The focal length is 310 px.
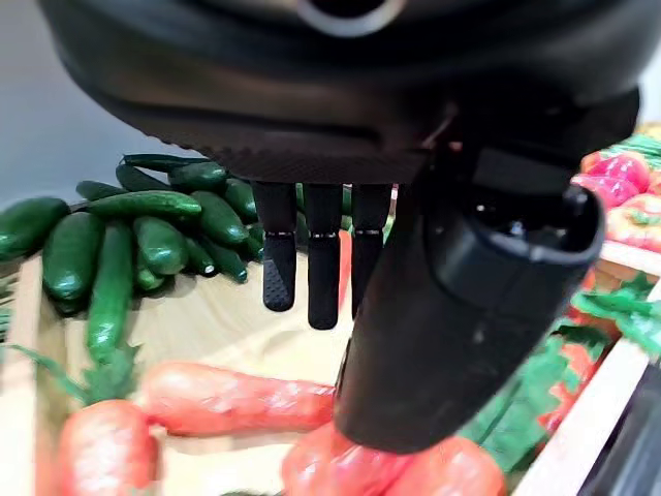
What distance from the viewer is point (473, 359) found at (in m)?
0.061

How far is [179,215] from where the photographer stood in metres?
0.374

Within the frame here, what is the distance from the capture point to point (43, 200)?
353 millimetres

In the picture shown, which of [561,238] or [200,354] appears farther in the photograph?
[200,354]

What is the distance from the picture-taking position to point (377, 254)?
0.142m

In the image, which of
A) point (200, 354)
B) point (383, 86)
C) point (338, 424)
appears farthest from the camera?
point (200, 354)

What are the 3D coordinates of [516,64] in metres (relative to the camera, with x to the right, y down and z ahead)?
(0.024, -0.027, 0.044)

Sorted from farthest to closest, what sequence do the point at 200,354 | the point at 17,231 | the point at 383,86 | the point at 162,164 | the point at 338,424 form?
the point at 162,164
the point at 17,231
the point at 200,354
the point at 338,424
the point at 383,86

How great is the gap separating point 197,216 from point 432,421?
1.220ft

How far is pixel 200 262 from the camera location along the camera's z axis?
0.343 m

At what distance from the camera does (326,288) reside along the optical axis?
0.148m

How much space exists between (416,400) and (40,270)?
378 mm

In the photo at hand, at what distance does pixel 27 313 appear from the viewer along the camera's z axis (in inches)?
9.54

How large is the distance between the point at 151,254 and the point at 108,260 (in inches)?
1.51

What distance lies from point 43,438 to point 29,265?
223mm

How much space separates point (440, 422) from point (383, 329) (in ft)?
0.102

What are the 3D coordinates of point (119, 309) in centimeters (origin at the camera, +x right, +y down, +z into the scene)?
(-19.4, 4.1, 26.7)

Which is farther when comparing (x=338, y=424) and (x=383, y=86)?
(x=338, y=424)

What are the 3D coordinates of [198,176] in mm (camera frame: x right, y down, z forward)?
(-205, -118, 435)

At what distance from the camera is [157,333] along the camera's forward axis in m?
0.264

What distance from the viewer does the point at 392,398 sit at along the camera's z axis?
8.0 centimetres

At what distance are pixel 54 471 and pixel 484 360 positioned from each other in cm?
22.0

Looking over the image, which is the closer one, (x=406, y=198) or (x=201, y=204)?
(x=406, y=198)
